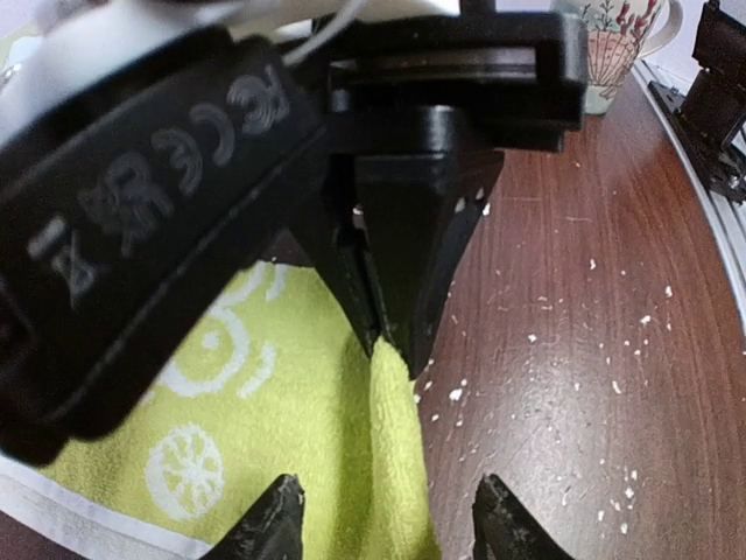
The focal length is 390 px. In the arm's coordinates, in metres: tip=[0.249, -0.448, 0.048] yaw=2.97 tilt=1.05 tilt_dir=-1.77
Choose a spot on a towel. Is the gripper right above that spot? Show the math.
Towel: at (271, 391)
Spot straight below the gripper: (387, 495)
Offset right in the image ~ -0.040 m
Offset up in the image ~ 0.036 m
Image right, in the arm's axes = (cos(yaw), sin(yaw)) = (cos(2.97), sin(2.97)) = (-0.985, 0.171)
Image up, in the arm's axes = (-sin(yaw), cos(yaw)) = (-0.171, -0.985)
Move = offset right * image right + offset up * image up = -0.040 * (-0.985, 0.171) + 0.036 * (-0.171, -0.985) = (0.033, -0.042) m
New position = tip + move = (0.249, -0.448) + (0.033, -0.042) = (0.282, -0.490) m
Length of the move = sqrt(0.033**2 + (-0.042)**2) = 0.053 m
Lined up (within 0.02 m)? 0.053 >= 0.02, so no
